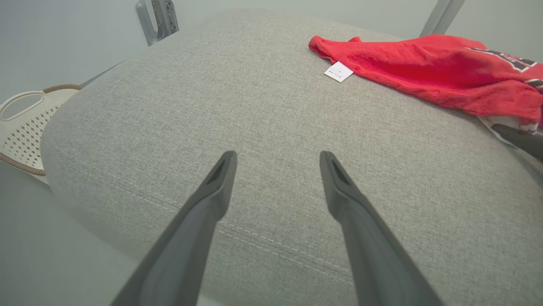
[request] Find the distance between the garment @ x=424, y=72 and the camera.
[reply] 24.9 cm
[request] What depth does the camera see point x=414, y=69 at?
[reply] 25.1 cm
[request] Which is nearer to us in this shot, point x=494, y=174 or point x=134, y=66?
[reply] point x=494, y=174
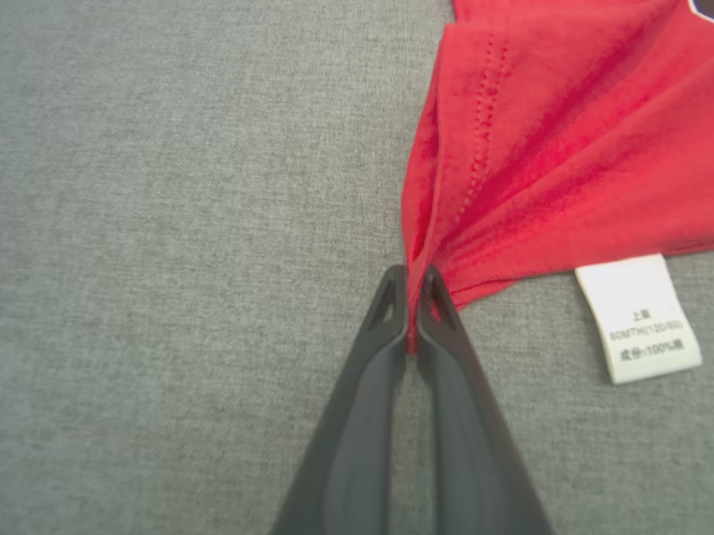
[request] Find the distance between the white care label @ x=638, y=319 and the camera.
[reply] 8.9 cm
[request] What depth does the camera see point x=169, y=347 at?
[reply] 10.2 cm
[request] Which is nearer to us in this shot, point x=186, y=50 or point x=352, y=173?
[reply] point x=352, y=173
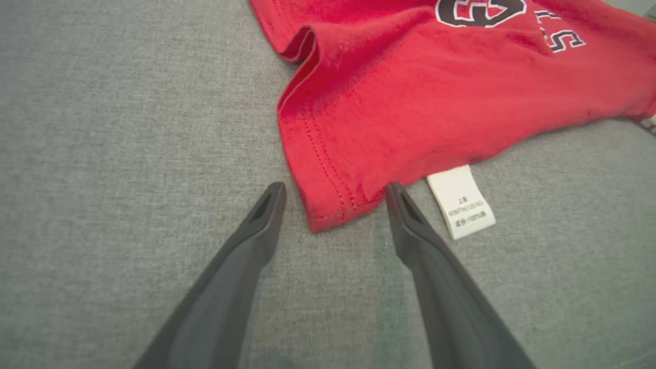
[request] Find the distance between the white care label @ x=461, y=202 and the camera.
[reply] 11.8 cm
[request] What depth does the camera see point x=114, y=128 at?
[reply] 10.3 cm
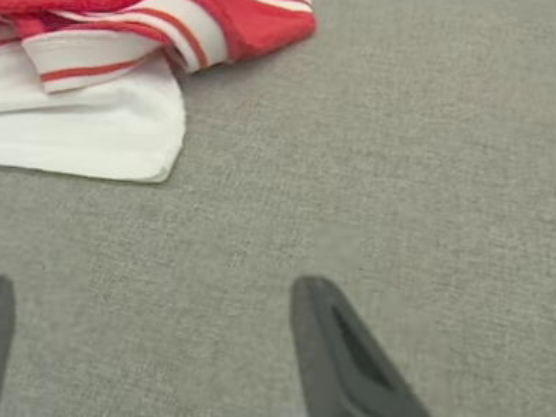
[request] Find the distance between the jersey @ x=50, y=13 and the camera.
[reply] 28.7 cm
[request] What depth does the camera see point x=476, y=280 at?
[reply] 22.9 cm
